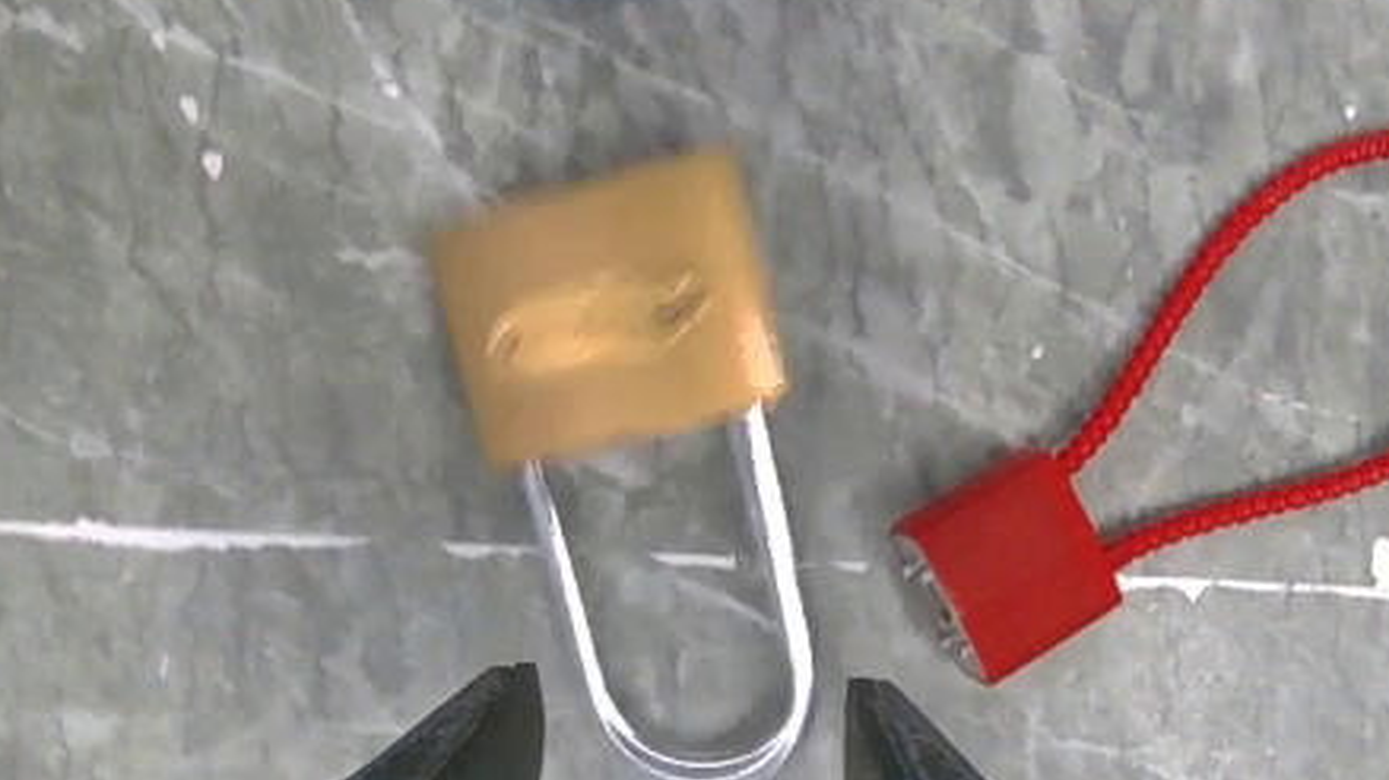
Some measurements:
In pixel coordinates where y counts downward from the top row, which of the red block at pixel (1000, 543) or the brass padlock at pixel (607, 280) has the larger y value? Answer: the red block
Trimming the picture from its left side, which would disappear sooner: the red block at pixel (1000, 543) or the brass padlock? Answer: the brass padlock
On a mirror-reversed display of this view, which side of the brass padlock would the red block at pixel (1000, 543) show up on, left or right? Answer: left
